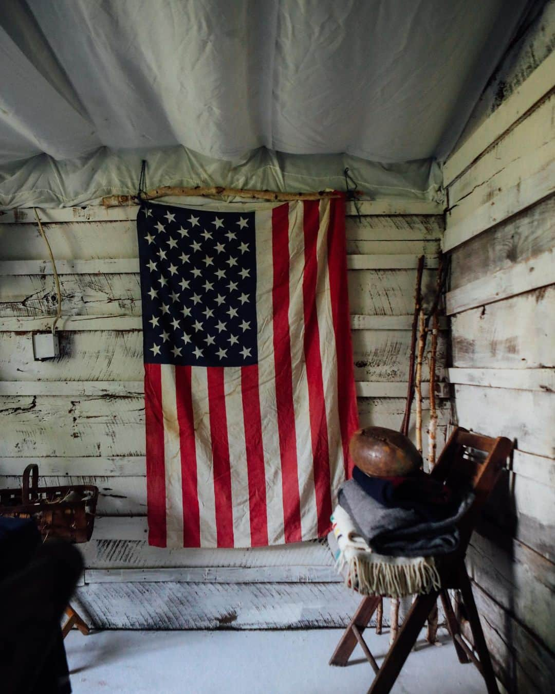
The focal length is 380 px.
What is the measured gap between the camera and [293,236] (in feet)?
6.52

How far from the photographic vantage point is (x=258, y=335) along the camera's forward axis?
6.47 ft

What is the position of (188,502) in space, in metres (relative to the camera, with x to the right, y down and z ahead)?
(-0.46, 0.80, 1.92)

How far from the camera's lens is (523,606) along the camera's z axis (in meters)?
1.36

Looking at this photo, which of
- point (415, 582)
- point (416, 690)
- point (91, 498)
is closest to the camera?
point (415, 582)

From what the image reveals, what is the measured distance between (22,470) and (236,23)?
2258 mm

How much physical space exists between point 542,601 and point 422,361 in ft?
3.40

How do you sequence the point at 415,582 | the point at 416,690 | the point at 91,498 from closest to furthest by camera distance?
the point at 415,582 → the point at 416,690 → the point at 91,498

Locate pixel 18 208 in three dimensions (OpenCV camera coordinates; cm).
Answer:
(-140, -75, 204)

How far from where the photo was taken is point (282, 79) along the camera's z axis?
1449mm

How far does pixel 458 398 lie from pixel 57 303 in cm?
217

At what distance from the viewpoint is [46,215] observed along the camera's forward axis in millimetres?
2039

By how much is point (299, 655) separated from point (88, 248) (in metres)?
2.27

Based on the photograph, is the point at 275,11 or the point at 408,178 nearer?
the point at 275,11

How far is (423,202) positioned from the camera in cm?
203

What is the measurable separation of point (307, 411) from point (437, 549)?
881mm

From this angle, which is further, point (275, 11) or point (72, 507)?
point (72, 507)

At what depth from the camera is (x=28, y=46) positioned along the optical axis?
133 cm

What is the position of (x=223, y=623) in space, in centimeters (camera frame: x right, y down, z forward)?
(-27, 138, 188)

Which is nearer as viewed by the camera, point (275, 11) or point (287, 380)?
point (275, 11)

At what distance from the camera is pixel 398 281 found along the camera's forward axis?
2.03m

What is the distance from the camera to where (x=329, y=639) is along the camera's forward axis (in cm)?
179

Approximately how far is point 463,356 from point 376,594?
1.17m
